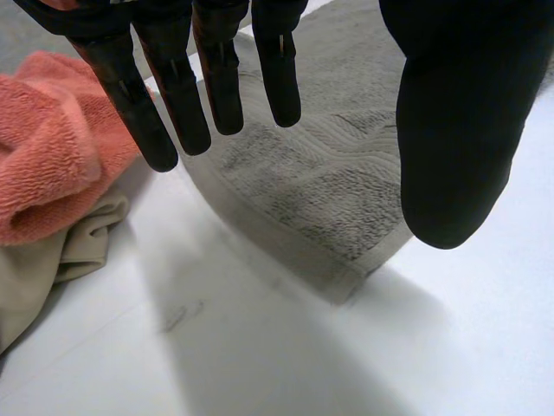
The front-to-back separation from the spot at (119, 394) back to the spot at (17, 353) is 3.3 centimetres.
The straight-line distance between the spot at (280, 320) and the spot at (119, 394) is 8.0 centimetres.
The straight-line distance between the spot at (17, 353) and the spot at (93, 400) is 6.7 centimetres.
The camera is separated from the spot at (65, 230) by 20.5 centimetres.
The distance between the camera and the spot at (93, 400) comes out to 15.3 centimetres.
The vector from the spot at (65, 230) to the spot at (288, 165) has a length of 14.3 centimetres.
